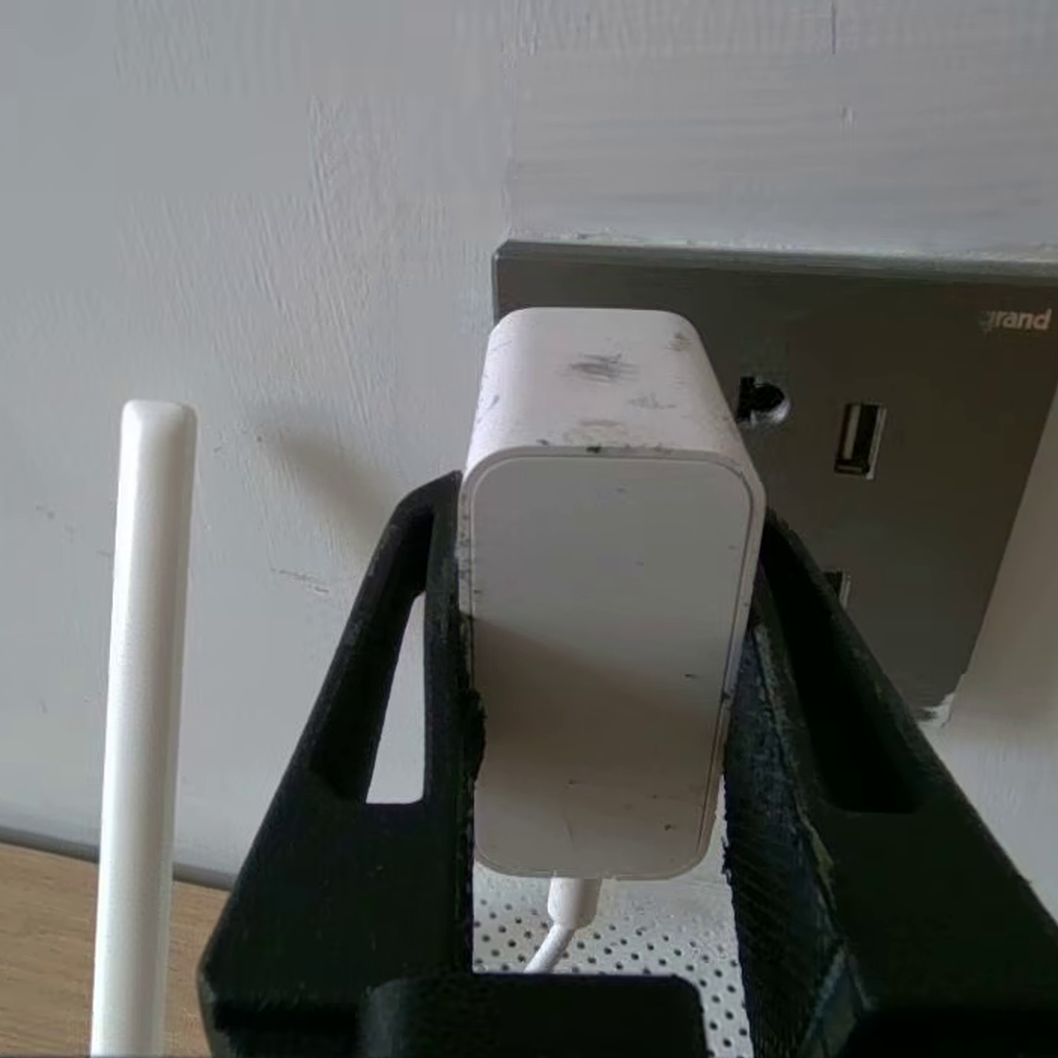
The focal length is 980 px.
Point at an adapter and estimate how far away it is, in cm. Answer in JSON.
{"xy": [608, 604], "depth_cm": 10.0}
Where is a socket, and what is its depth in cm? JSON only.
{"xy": [899, 453], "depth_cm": 14.7}
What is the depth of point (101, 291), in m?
0.18
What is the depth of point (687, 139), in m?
0.13
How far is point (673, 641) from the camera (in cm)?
10.2
